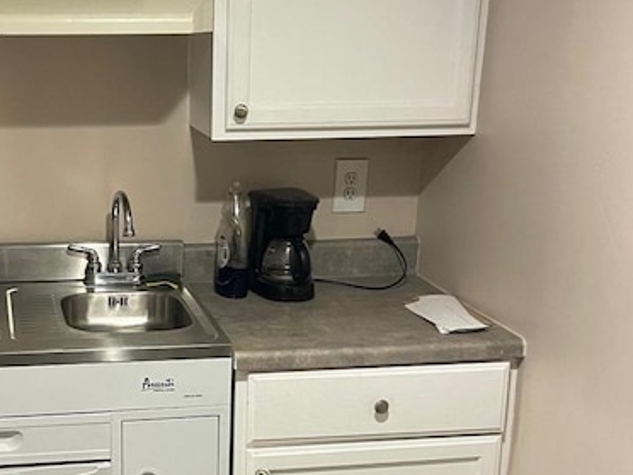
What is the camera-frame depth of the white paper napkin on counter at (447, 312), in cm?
246.3
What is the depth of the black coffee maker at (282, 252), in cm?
262.9
